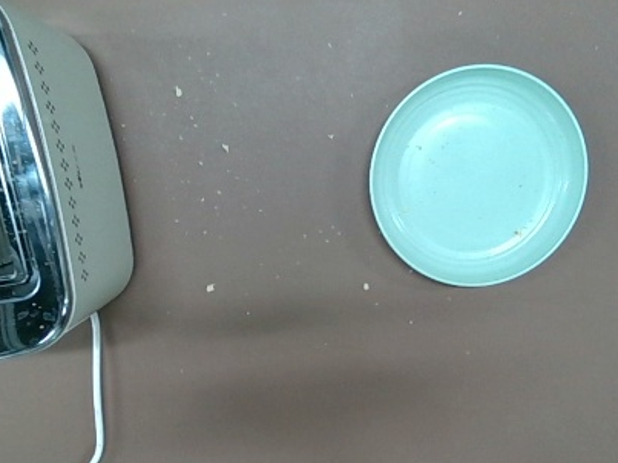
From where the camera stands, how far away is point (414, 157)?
0.560m

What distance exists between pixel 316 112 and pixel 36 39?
0.797 ft

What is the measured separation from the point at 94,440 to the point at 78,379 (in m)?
0.068

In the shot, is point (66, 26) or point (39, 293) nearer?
point (39, 293)

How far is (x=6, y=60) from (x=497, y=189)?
1.367 ft

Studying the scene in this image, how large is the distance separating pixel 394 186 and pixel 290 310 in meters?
0.155

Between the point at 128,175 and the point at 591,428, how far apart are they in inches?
20.84

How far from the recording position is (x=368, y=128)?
561 millimetres

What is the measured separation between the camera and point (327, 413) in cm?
59.3

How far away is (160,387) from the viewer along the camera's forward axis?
0.586 metres

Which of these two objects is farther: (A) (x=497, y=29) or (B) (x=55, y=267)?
(A) (x=497, y=29)

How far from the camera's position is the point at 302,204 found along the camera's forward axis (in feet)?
1.863

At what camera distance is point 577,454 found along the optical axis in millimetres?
605

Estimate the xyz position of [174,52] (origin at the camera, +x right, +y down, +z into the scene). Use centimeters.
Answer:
(-12.2, -16.0, 54.9)

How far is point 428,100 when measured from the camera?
1.799 feet

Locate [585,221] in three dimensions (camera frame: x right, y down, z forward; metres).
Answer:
(0.264, -0.009, 0.576)

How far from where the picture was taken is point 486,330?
1.925 ft

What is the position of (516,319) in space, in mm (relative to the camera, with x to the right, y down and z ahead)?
(205, 88, 586)

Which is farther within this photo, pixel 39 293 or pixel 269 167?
pixel 269 167

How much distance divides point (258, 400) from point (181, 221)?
0.195 m

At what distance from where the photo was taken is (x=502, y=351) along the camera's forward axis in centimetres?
59.0
